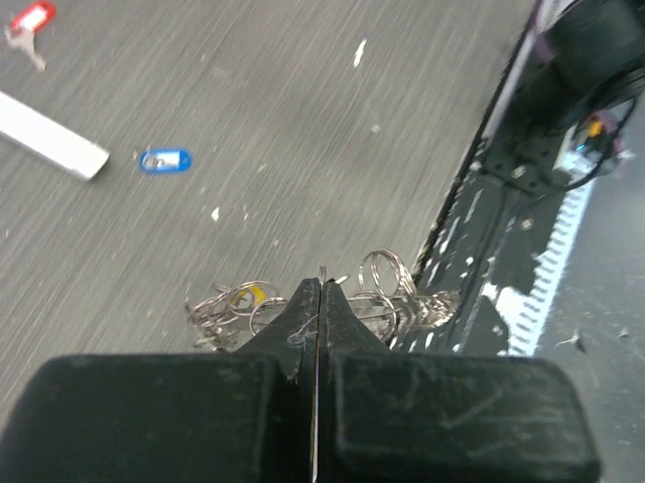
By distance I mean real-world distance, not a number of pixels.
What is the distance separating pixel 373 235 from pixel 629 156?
0.999ft

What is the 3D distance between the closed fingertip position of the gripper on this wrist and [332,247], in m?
0.227

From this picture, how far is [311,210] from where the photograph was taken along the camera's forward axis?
0.382 m

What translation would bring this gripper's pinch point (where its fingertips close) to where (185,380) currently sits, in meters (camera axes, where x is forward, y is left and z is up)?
(-0.116, 0.010, 0.005)

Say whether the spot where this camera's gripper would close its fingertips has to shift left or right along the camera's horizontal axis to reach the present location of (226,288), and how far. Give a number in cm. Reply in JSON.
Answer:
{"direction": "left", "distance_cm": 8.5}

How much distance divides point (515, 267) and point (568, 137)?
0.164m

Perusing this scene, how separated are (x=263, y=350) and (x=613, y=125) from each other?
0.506 metres

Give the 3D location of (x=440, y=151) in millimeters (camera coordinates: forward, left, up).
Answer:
(411, -123, 96)

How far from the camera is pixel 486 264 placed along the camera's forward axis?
386 millimetres

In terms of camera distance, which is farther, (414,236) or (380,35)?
(380,35)

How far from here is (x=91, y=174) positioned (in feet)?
1.134

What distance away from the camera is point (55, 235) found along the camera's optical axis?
0.354 meters

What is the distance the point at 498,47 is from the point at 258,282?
0.379 m

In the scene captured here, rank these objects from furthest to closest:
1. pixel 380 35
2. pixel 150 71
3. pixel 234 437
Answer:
pixel 380 35, pixel 150 71, pixel 234 437

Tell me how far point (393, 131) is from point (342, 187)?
0.085 meters

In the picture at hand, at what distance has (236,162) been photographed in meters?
0.386

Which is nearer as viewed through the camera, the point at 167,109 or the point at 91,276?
the point at 91,276

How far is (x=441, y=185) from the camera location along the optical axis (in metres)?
0.402

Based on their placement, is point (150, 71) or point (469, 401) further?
point (150, 71)

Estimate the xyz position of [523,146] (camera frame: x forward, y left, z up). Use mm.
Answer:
(409, -210, 101)

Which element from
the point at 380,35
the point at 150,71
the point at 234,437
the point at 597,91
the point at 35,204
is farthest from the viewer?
the point at 380,35

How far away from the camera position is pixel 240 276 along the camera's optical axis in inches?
14.23

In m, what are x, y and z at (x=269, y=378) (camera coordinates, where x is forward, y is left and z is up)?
(0.040, 0.005, -0.014)

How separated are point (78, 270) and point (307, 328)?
331mm

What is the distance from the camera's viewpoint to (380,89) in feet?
1.379

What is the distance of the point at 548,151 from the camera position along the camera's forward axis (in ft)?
1.359

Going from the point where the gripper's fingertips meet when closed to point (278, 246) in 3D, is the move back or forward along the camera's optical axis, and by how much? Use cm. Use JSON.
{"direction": "forward", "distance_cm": 22.2}
